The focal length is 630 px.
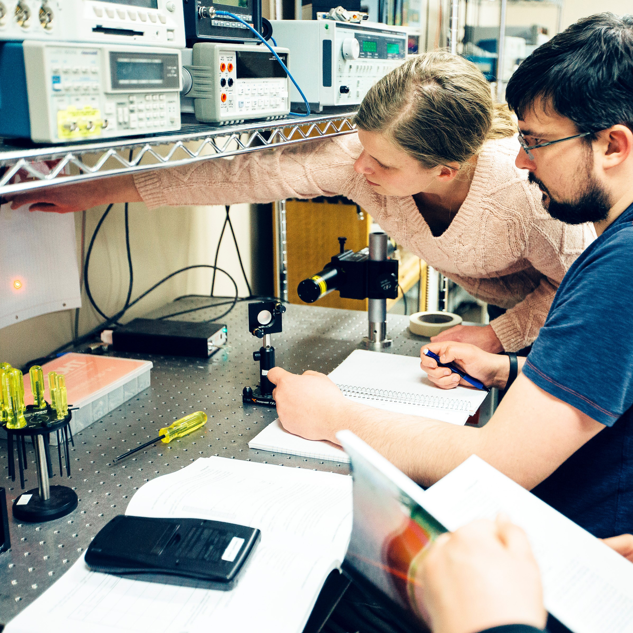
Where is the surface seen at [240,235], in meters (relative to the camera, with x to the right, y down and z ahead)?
(-0.28, -0.30, 2.31)

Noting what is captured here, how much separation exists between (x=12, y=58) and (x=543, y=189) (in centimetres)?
78

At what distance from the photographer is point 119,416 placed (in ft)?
3.92

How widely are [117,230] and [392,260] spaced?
73cm

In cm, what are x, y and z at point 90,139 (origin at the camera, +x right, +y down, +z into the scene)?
(-28, -22, 79)

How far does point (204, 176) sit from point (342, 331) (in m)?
0.55

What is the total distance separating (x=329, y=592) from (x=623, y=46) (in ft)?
2.65

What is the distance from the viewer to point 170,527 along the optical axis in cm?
76

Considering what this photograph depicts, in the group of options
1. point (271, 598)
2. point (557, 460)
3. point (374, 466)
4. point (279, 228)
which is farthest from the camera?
point (279, 228)

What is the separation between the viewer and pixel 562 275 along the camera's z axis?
4.52ft

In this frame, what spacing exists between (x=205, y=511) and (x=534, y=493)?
494 millimetres

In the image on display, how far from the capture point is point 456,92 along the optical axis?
120cm

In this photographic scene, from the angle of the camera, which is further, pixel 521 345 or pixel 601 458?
pixel 521 345

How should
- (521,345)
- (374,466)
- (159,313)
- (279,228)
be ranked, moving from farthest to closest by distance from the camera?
(279,228) > (159,313) > (521,345) > (374,466)

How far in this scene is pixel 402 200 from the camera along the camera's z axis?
144cm

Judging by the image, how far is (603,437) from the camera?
85 centimetres

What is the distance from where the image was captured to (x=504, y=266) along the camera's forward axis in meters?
1.43

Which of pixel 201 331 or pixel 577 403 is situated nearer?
pixel 577 403

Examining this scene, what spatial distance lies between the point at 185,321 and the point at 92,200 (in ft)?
1.47

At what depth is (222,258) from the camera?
2.21 m

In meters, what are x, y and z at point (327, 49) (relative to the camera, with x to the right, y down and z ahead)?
(0.02, -0.59, 1.39)

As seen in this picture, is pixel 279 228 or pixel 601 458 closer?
pixel 601 458

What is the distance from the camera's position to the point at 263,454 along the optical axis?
41.6 inches
